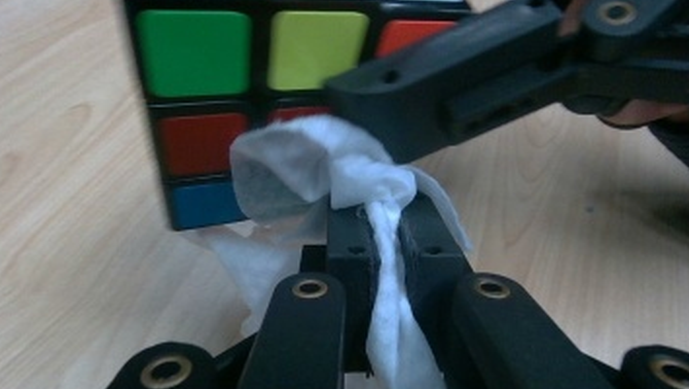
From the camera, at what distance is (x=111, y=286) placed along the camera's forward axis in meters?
0.161

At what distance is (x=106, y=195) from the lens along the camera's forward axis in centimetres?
18.7

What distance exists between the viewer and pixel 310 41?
6.8 centimetres

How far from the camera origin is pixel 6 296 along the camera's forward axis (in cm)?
15.4

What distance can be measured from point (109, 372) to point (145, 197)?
76 millimetres

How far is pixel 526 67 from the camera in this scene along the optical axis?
73mm

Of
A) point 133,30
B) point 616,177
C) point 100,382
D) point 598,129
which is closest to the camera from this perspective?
point 133,30

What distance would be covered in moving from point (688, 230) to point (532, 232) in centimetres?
8.8

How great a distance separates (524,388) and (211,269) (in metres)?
0.144

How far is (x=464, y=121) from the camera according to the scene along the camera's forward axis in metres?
0.074

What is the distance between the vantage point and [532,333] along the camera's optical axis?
0.060 m

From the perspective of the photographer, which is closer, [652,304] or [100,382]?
[100,382]

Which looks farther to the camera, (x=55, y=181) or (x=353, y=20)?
(x=55, y=181)

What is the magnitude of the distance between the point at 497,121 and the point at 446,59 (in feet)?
0.052

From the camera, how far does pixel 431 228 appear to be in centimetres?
8.5

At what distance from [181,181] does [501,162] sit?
0.628 ft

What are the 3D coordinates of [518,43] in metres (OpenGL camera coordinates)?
(0.028, 0.024, -0.069)

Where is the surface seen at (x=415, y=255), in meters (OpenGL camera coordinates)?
(0.013, -0.011, -0.077)

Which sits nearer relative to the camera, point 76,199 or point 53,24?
point 76,199

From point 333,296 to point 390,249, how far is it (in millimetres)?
22

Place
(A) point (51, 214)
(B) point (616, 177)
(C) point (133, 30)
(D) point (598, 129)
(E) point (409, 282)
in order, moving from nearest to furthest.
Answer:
1. (C) point (133, 30)
2. (E) point (409, 282)
3. (A) point (51, 214)
4. (B) point (616, 177)
5. (D) point (598, 129)

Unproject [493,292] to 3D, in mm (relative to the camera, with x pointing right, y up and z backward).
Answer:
(25, -17, -71)

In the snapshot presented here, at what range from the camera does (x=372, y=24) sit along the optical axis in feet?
0.224
